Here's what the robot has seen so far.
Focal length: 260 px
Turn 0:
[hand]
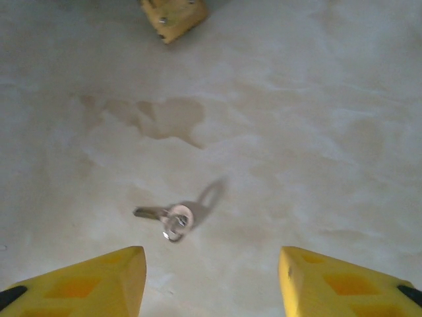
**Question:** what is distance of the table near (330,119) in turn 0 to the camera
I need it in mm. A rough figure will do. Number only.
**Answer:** 141

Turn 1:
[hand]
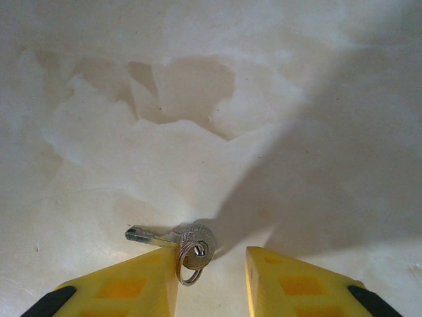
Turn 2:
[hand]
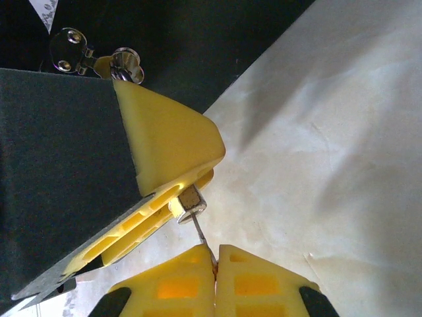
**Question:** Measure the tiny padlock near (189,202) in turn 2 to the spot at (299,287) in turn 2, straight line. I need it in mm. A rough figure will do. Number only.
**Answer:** 42

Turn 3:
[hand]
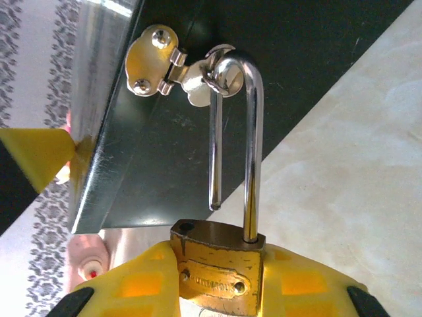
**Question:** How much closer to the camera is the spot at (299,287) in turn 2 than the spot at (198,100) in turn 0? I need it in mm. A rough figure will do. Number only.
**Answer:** 84

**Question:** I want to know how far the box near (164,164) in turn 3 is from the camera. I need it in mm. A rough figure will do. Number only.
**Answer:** 123

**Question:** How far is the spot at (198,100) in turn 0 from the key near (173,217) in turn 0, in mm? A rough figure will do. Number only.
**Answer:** 67

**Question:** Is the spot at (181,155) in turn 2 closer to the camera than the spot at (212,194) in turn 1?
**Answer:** yes

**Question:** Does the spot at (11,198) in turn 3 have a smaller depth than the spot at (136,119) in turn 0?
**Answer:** yes

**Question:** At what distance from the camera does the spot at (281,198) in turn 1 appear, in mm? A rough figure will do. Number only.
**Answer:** 94

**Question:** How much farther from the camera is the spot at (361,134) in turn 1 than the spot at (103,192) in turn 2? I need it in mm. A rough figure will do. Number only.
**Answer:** 27

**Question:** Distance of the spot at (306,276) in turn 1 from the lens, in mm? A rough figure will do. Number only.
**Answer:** 71

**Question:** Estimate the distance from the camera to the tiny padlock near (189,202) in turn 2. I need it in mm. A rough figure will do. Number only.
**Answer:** 88

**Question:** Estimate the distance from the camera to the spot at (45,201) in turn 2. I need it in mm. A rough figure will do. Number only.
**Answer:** 60

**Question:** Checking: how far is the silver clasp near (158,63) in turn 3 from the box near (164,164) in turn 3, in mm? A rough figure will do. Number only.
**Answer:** 55

